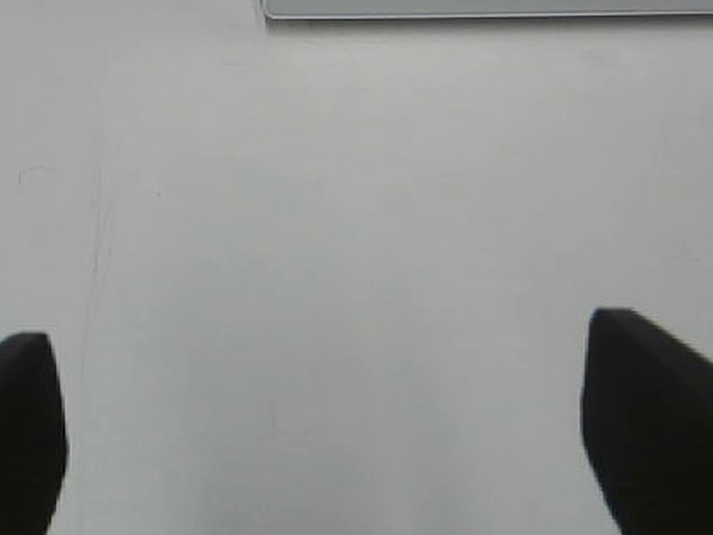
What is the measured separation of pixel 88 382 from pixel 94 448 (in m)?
0.031

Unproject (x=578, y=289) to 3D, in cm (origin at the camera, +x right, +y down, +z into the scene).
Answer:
(11.2, 1.1, 43.6)

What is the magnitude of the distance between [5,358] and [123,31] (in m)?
0.447

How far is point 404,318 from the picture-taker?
418 millimetres

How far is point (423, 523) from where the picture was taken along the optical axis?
1.196ft

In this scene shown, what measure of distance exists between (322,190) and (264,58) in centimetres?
11.0

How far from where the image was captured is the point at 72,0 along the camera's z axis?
1.723ft

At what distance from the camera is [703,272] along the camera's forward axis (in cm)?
45.0

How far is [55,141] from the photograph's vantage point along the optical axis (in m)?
0.458

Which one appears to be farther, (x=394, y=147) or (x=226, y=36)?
(x=226, y=36)

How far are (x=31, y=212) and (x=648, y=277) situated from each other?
319 mm

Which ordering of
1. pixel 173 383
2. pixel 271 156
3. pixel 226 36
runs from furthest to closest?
pixel 226 36
pixel 271 156
pixel 173 383

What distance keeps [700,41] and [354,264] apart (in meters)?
0.296

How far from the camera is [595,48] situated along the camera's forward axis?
542mm

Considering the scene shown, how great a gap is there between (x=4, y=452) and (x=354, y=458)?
283mm

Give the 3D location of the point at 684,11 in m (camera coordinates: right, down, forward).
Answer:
(0.214, -0.168, 0.548)

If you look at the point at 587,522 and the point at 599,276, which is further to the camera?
the point at 599,276

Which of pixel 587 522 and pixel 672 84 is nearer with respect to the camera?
pixel 587 522

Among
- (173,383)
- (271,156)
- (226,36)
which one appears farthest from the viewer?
(226,36)

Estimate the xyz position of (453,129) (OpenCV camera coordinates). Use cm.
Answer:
(5.7, -8.1, 49.1)

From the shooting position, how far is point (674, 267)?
0.450m

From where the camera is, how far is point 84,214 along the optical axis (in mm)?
432

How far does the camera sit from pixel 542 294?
1.425 ft
